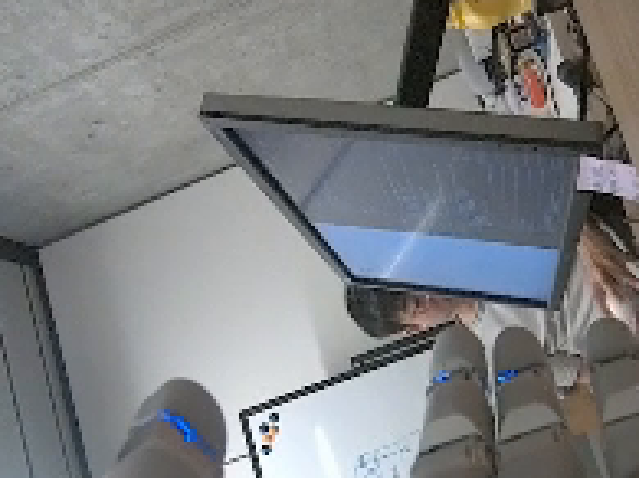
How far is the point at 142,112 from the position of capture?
212.7cm

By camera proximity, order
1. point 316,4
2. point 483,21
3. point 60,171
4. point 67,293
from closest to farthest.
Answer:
1. point 483,21
2. point 316,4
3. point 60,171
4. point 67,293

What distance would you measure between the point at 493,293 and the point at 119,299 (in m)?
1.786

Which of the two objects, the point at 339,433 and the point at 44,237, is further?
the point at 44,237

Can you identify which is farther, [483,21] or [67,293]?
[67,293]

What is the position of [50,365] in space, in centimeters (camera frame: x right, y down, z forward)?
(-92.4, 41.2, 255.0)

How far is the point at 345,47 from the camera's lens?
2.119 metres

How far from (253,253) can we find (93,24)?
3.261ft

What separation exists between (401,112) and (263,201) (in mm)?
1918

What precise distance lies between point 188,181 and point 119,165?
0.319m

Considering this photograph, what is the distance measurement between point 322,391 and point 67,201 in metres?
1.063

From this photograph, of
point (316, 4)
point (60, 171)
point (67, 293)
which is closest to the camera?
point (316, 4)

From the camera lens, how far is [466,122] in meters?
0.645

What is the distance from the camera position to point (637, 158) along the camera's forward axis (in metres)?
0.484

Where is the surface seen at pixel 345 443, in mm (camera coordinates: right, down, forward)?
(79, 542, 2025)

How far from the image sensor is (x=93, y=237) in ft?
8.862

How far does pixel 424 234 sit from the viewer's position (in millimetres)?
933

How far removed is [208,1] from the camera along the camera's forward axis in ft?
5.752

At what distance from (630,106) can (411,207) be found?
1.284ft

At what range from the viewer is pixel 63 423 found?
97.72 inches

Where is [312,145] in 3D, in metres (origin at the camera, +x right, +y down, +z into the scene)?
(-0.004, -0.080, 0.723)

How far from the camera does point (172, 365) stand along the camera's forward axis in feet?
8.297

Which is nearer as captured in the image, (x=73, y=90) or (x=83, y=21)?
(x=83, y=21)
